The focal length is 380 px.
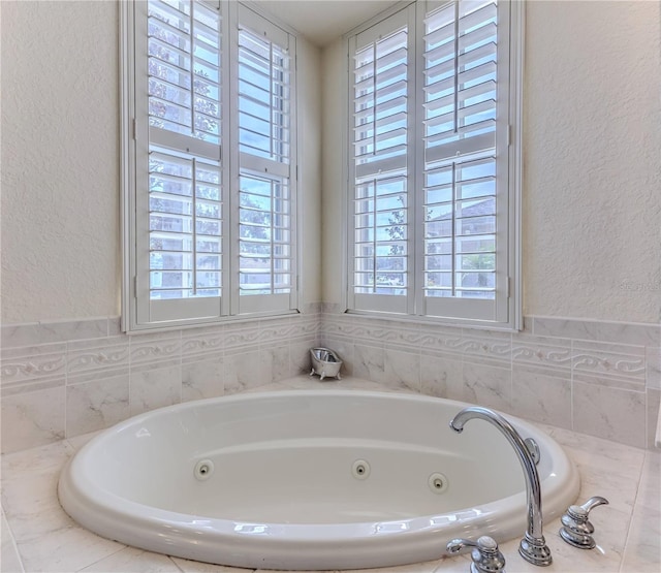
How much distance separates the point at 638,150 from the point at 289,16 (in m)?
1.89

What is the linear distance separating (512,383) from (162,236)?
169 centimetres

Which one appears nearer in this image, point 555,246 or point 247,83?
point 555,246

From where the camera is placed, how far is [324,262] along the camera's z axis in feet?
8.13

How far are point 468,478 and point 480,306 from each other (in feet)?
2.44

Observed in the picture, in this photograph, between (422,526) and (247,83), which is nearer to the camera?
(422,526)

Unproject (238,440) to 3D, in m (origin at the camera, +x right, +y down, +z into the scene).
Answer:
(-0.43, 0.71, 1.75)

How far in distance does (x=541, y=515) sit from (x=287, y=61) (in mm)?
2453

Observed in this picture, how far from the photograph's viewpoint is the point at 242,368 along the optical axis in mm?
2031

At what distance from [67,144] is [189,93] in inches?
23.6

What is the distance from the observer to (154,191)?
5.41ft

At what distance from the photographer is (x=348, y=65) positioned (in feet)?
7.59

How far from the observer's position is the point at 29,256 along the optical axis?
1350 mm

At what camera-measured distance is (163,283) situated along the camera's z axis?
66.9 inches

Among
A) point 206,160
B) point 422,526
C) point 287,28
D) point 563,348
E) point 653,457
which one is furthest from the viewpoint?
point 287,28

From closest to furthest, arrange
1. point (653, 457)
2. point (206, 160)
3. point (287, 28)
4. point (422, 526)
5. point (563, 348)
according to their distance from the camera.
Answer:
point (422, 526)
point (653, 457)
point (563, 348)
point (206, 160)
point (287, 28)

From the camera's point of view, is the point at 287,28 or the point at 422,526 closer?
the point at 422,526

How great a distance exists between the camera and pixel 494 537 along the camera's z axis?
859 millimetres

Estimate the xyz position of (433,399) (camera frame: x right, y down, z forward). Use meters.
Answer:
(0.48, 0.52, 1.75)

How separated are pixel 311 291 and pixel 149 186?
113 cm

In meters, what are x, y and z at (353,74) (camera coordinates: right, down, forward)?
(0.14, -1.28, 2.28)

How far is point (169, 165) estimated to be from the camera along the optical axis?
1.72 metres

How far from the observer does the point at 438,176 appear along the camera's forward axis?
1900mm
